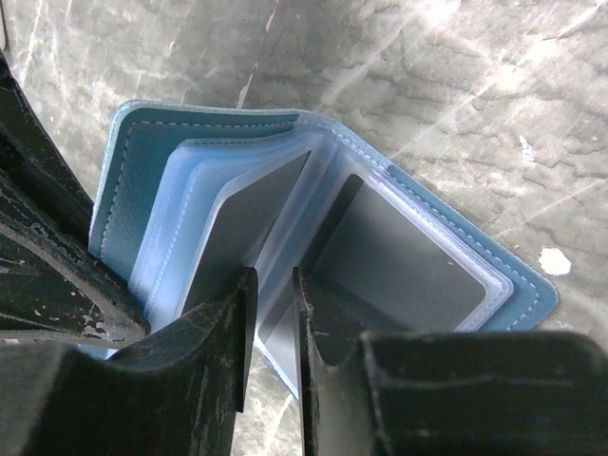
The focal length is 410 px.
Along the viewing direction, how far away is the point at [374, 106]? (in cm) ~12.8 cm.
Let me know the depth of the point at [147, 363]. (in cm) ~6.7 cm.
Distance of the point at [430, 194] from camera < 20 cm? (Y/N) Y.
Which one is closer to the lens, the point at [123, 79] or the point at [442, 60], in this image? The point at [442, 60].
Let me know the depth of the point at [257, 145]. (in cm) ~11.1 cm.
